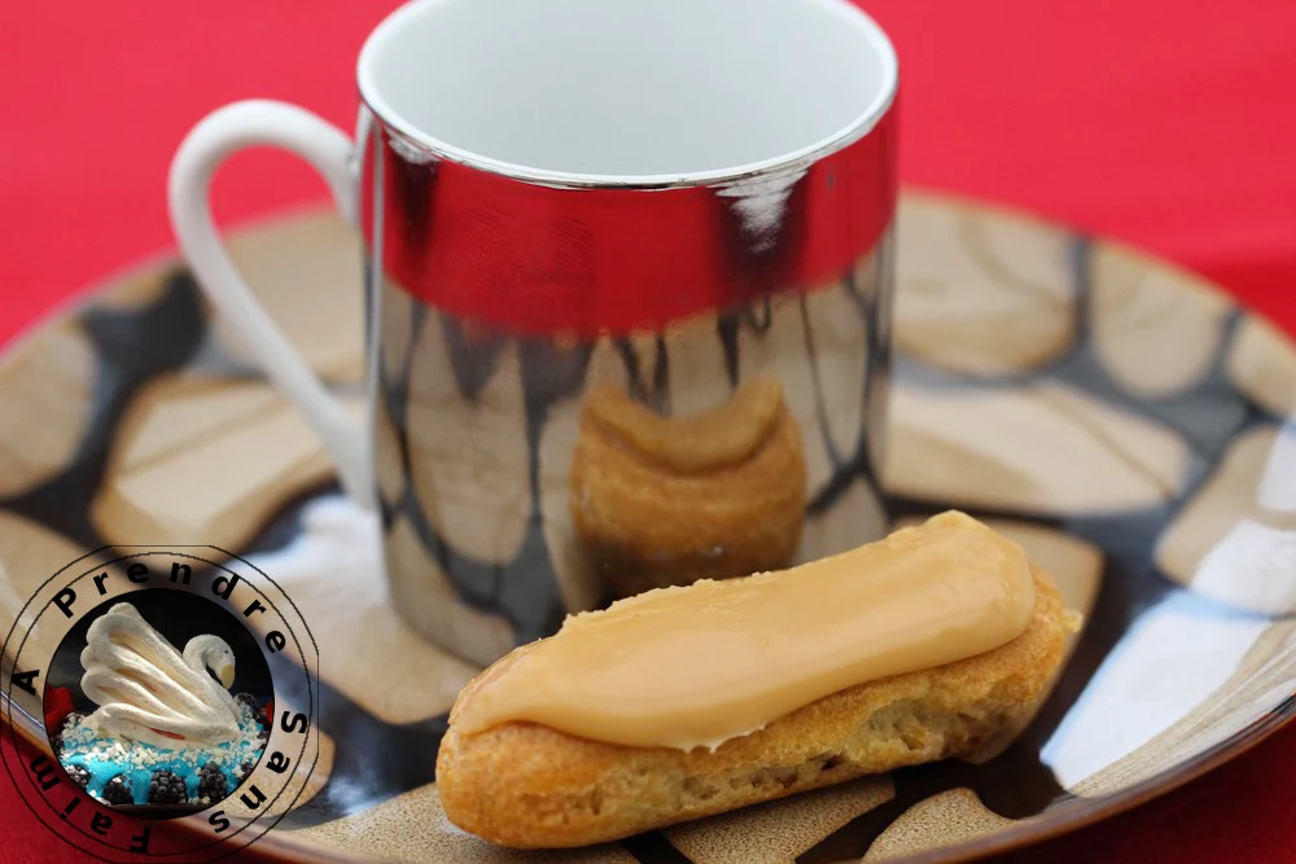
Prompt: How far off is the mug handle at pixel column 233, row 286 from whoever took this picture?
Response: 311 millimetres.

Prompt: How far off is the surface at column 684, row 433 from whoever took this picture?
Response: 281 millimetres.

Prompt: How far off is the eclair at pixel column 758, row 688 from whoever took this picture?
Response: 262 millimetres.

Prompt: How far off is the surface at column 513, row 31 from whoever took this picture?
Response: 317 millimetres.

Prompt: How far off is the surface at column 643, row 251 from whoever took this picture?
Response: 271 millimetres.

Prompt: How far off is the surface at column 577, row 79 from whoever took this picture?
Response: 324 millimetres.

